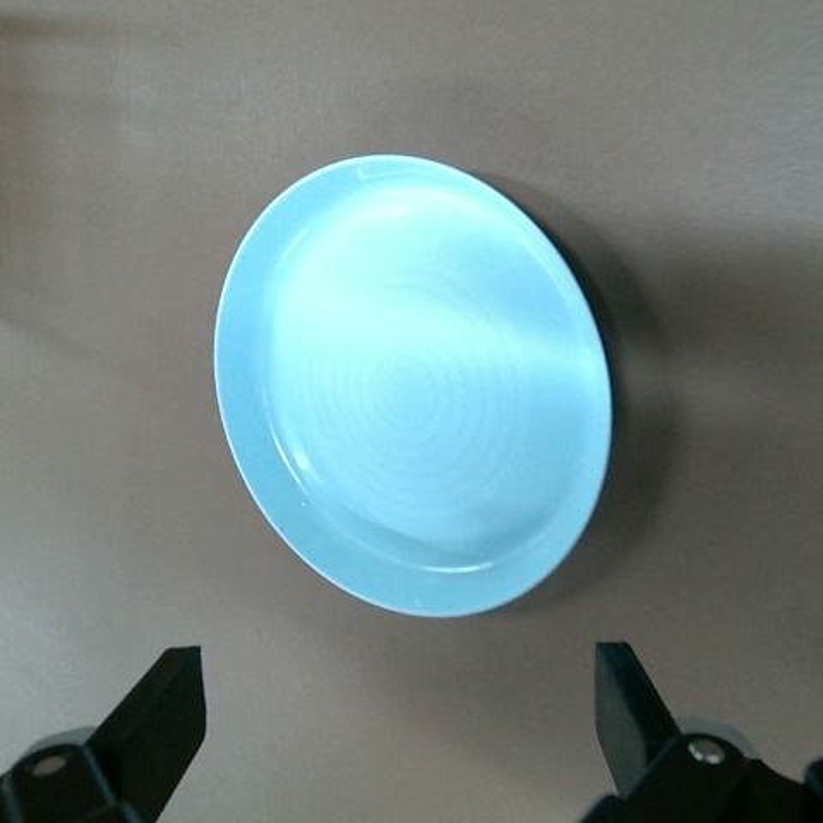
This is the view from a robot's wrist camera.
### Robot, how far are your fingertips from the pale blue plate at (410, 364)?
135 mm

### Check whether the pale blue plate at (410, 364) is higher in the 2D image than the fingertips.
yes

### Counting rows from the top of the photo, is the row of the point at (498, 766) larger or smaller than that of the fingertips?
larger

